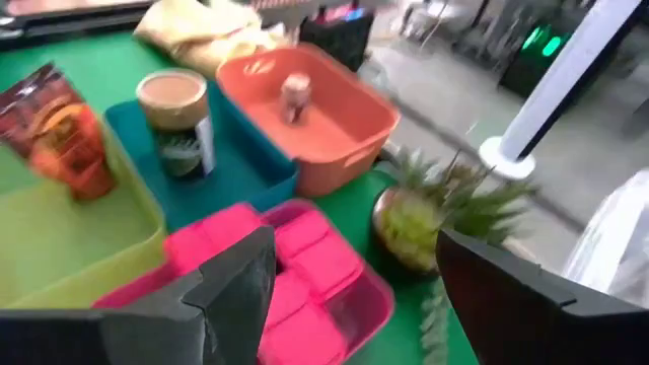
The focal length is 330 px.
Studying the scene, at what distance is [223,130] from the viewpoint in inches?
16.69

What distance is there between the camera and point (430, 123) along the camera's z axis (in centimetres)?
223.4

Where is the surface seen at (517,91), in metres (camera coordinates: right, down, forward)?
(1.526, -0.752, 2.662)

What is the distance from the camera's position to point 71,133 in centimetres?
30.3

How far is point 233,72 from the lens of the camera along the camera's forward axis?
1.387ft

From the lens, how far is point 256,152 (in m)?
0.38

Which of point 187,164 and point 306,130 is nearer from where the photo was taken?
point 187,164

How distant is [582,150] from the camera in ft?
7.83

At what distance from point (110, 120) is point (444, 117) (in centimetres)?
226.3

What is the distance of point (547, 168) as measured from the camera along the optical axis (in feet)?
7.03

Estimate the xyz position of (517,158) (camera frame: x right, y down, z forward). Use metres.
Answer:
(1.092, -0.149, 1.908)

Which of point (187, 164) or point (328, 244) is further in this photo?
point (187, 164)

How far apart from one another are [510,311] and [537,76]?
302.2 centimetres

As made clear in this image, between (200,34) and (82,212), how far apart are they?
0.31 m

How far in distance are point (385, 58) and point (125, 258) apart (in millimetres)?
2808

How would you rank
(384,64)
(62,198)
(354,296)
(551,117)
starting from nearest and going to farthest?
(354,296), (62,198), (551,117), (384,64)

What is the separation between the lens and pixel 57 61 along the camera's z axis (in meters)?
0.49

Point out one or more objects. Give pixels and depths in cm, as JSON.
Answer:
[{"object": "potted plant", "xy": [431, 217], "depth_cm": 29.6}, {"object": "pink tray", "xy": [305, 289], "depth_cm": 22.2}]
